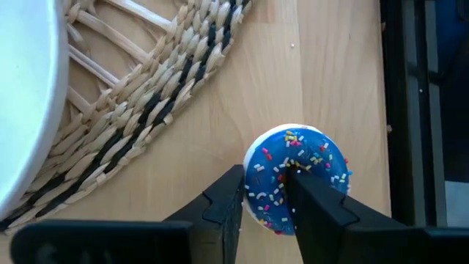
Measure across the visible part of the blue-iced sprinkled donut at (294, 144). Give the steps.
Actual size ≈ 4.4 cm
Edge pixels: (248, 208), (332, 141)
Apparent size = sqrt((332 - 248)^2 + (208 - 141)^2) = 107 px
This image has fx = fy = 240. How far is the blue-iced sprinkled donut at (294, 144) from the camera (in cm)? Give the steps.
Distance from the camera = focal length * actual size / apparent size = 240 * 4.4 / 107 = 9.9 cm
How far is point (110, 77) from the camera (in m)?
0.104
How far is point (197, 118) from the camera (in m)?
0.113
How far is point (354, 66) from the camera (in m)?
0.124
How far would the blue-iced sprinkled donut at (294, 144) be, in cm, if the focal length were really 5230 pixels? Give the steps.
Distance from the camera = focal length * actual size / apparent size = 5230 * 4.4 / 107 = 215.1 cm
